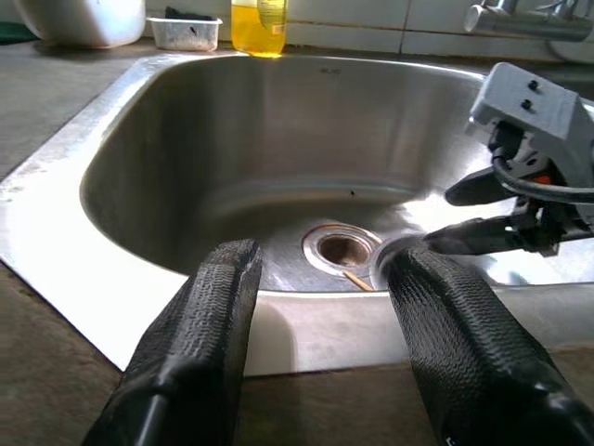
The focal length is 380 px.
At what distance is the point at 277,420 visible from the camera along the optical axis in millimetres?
78

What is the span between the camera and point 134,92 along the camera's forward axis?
0.283 meters

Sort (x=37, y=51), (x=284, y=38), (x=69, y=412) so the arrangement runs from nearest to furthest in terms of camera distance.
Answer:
(x=69, y=412) < (x=37, y=51) < (x=284, y=38)

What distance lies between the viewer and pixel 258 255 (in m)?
0.106

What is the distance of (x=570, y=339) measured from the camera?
0.100m

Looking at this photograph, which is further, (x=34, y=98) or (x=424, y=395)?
(x=34, y=98)

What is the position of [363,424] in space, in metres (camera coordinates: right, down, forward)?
(0.013, 0.043, 0.079)

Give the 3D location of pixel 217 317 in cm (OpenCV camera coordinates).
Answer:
(-1.6, 1.9, 7.3)

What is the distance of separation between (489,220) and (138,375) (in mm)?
248

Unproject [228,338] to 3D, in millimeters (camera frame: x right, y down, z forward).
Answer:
(-13, 22, 72)

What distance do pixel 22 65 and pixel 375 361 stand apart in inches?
15.63

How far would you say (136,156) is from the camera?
0.824ft

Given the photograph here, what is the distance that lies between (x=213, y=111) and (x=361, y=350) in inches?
16.00

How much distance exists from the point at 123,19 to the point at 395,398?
0.466 metres

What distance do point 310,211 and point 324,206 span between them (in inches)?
0.95

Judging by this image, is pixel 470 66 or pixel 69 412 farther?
pixel 470 66

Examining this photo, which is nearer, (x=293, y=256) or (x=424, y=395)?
(x=424, y=395)

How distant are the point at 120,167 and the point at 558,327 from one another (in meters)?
0.213

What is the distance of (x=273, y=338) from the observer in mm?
92

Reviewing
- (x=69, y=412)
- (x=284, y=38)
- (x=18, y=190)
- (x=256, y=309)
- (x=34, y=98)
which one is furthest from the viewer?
(x=284, y=38)

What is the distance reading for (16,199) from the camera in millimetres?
140

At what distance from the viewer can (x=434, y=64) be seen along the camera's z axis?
0.517m

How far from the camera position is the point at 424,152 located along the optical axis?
21.28 inches
